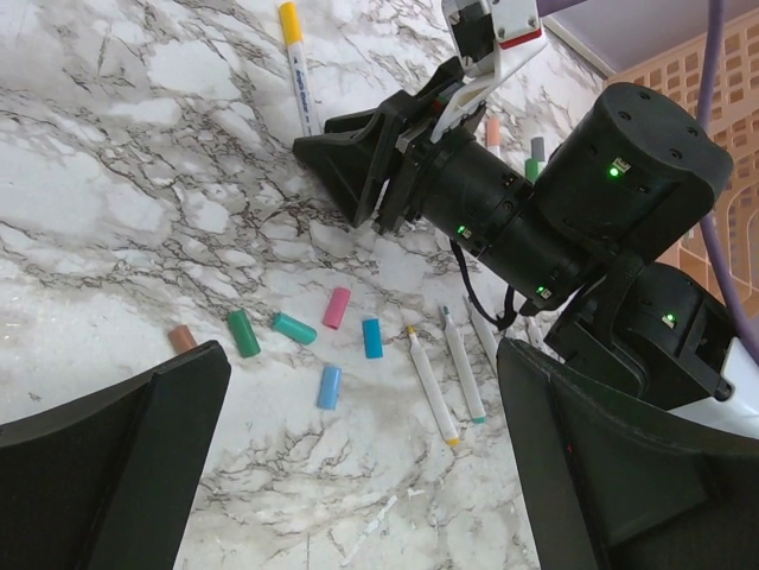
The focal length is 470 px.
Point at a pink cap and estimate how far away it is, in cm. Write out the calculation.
Position in the image: (340, 296)
Edge pixels: (329, 327), (344, 288)
Size in the image = sqrt((344 - 329)^2 + (327 - 288)^2) = 42 px
Physical size: about 3.1 cm
Depth = focal length * physical size / size in the image = 470 * 3.1 / 42 = 34.7 cm
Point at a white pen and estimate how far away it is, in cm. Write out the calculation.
Position in the image: (452, 333)
Edge pixels: (443, 306), (481, 423)
Size in the image = sqrt((481 - 443)^2 + (423 - 306)^2) = 123 px
Physical size: about 11.2 cm
Depth = focal length * physical size / size in the image = 470 * 11.2 / 123 = 42.8 cm
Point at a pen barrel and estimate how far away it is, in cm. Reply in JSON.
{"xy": [306, 107], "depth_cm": 35.3}
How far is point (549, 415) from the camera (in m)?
0.106
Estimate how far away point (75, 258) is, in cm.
25.6
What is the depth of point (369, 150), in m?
0.285
